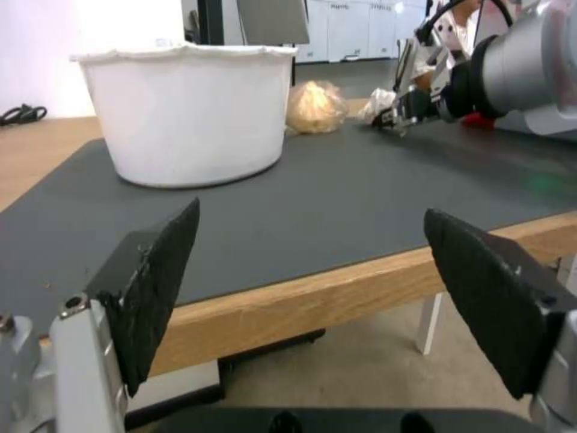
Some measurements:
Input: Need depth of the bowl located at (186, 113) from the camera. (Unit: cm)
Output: ~25.2 cm
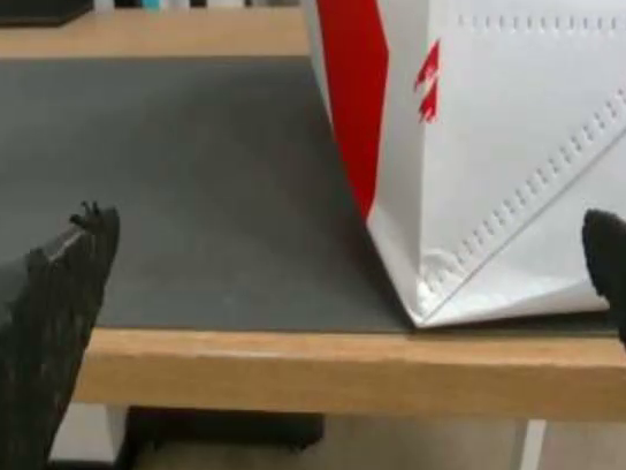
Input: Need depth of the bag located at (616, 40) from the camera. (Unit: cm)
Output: ~22.5 cm
